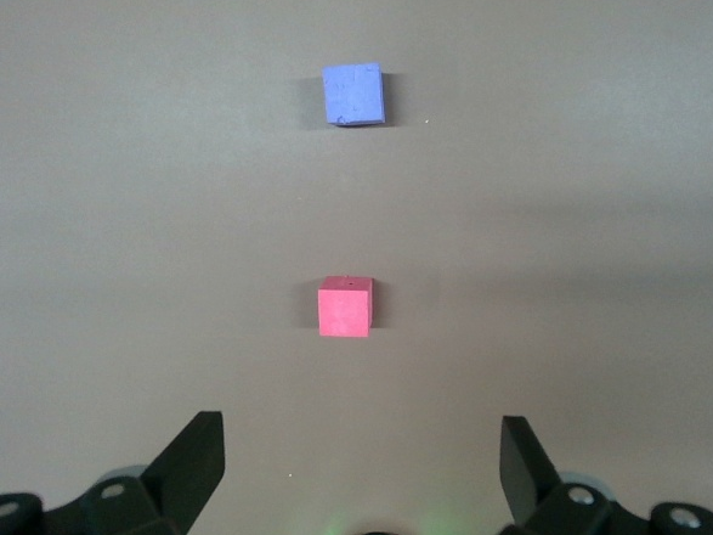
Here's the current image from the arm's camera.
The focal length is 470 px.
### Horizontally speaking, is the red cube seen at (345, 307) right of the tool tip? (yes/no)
no

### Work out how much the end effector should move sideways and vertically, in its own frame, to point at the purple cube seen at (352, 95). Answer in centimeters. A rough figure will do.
3 left, then 21 up

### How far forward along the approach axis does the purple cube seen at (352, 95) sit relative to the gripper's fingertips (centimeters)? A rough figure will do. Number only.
36

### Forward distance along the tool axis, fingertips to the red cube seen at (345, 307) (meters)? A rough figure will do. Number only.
0.40

